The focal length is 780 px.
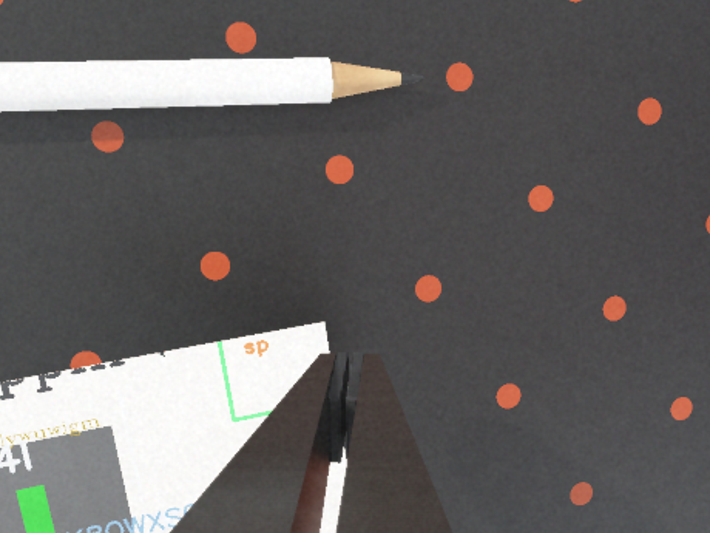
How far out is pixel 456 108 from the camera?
15.8 centimetres

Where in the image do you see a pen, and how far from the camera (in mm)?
(139, 84), 139 mm

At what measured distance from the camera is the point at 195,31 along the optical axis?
5.80 inches

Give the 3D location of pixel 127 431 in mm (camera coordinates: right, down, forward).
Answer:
(-45, 33, 156)

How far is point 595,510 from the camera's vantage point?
0.178 metres

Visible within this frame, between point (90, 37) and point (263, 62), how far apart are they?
0.031 meters

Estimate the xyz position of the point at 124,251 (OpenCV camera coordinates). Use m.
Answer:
(-0.044, -0.003, 0.151)

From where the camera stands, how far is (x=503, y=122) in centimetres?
16.0

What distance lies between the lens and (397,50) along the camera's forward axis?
0.506ft

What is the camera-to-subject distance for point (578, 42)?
0.161 metres

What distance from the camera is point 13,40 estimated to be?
142 millimetres

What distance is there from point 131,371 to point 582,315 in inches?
3.77

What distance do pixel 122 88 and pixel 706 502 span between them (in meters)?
0.159

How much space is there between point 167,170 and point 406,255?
0.050 m

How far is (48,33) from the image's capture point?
0.469 feet
